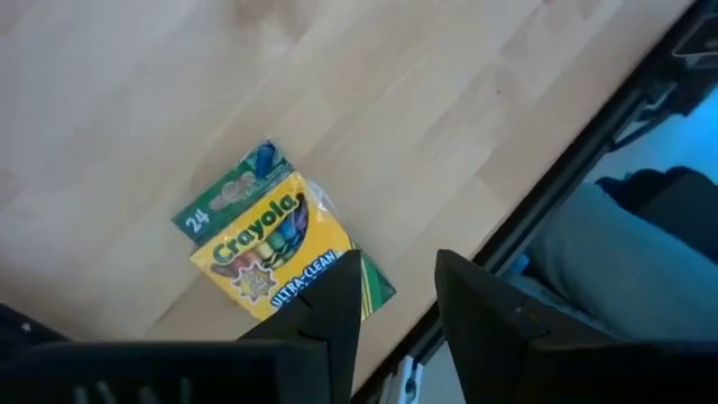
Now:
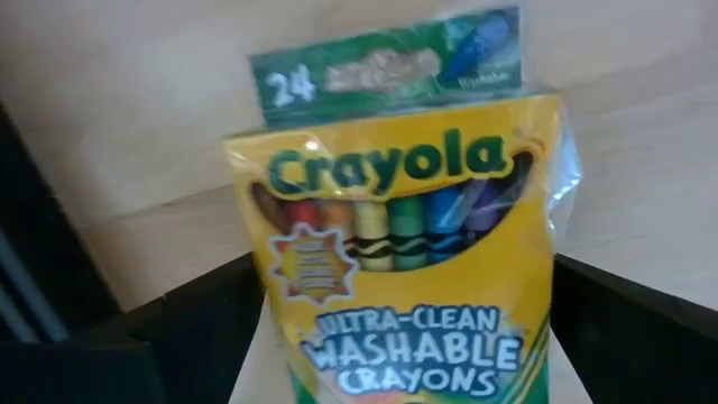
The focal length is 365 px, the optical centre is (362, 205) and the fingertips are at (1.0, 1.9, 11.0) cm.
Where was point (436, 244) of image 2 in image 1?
[293, 242]
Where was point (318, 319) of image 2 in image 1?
[271, 302]
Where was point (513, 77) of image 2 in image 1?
[284, 164]
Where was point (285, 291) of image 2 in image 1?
[251, 300]
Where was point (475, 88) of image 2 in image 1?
[272, 177]
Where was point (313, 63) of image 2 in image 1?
[202, 205]
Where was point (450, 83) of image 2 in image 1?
[263, 179]
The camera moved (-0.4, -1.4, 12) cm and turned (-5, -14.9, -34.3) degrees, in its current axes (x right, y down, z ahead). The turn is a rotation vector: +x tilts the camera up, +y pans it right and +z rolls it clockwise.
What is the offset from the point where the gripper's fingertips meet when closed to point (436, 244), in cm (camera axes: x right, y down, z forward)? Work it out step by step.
Same point in image 1: (293, 242)
Lens distortion: small
Without the rotation = (293, 242) rotated by (5, 14.9, 34.3) degrees = (384, 194)
Parallax in x = 384 − 436 = -52 px
Pixels from centre = 384 − 362 = 22 px
Depth = (focal length × move right − pixels from centre × move ahead) ÷ parallax = (365 × (-0.4) − 22 × 12) ÷ (-52) = (-146 − 264) ÷ (-52) = -410 ÷ (-52) = 7.9 cm
Right of the camera = (x − centre x) × depth ÷ focal length = (436 − 362) × 7.9 ÷ 365 = 1.6 cm
Down from the camera = (y − centre y) × depth ÷ focal length = (244 − 205) × 7.9 ÷ 365 = 0.8 cm
Offset = (right, down, depth) − fingertips = (1.6, 0.8, 7.9) − (1.0, 1.9, 11.0) = (0.6, -1.1, -3.1) cm
Is that point where the fingertips would close? no
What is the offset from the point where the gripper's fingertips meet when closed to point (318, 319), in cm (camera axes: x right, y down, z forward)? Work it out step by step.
Same point in image 1: (271, 302)
Lens distortion: small
Without the rotation = (271, 302) rotated by (5, 14.9, 34.3) degrees = (336, 230)
Parallax in y = 230 − 319 = -89 px
Pixels from centre = 230 − 205 = 25 px
Depth = (focal length × move down − pixels from centre × move ahead) ÷ parallax = (365 × (-1.4) − 25 × 12) ÷ (-89) = (-511 − 300) ÷ (-89) = -811 ÷ (-89) = 9.1 cm
Right of the camera = (x − centre x) × depth ÷ focal length = (318 − 362) × 9.1 ÷ 365 = -1.1 cm
Down from the camera = (y − centre y) × depth ÷ focal length = (319 − 205) × 9.1 ÷ 365 = 2.8 cm
Offset = (right, down, depth) − fingertips = (-1.1, 2.8, 9.1) − (1.0, 1.9, 11.0) = (-2.1, 0.9, -1.9) cm
Is that point where the fingertips would close? maybe
